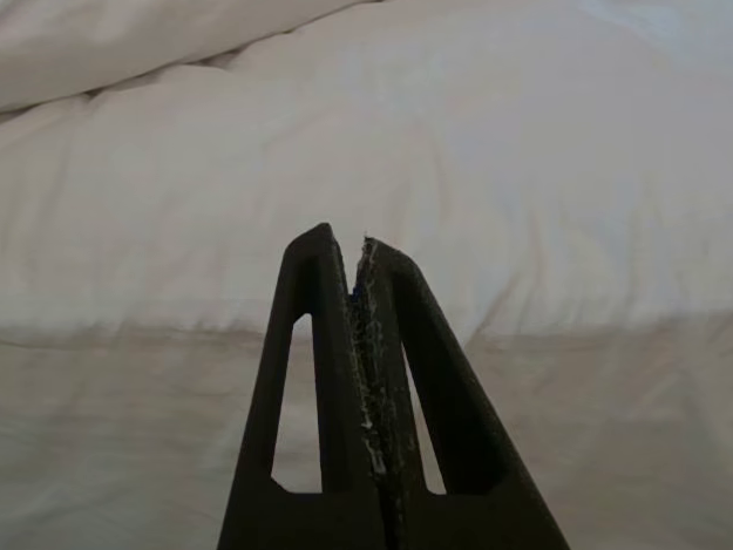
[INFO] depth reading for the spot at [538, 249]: 371 mm
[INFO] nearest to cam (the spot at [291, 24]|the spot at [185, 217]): the spot at [185, 217]
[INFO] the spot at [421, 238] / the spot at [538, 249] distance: 56 mm
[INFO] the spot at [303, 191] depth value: 377 mm
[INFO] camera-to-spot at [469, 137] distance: 418 mm
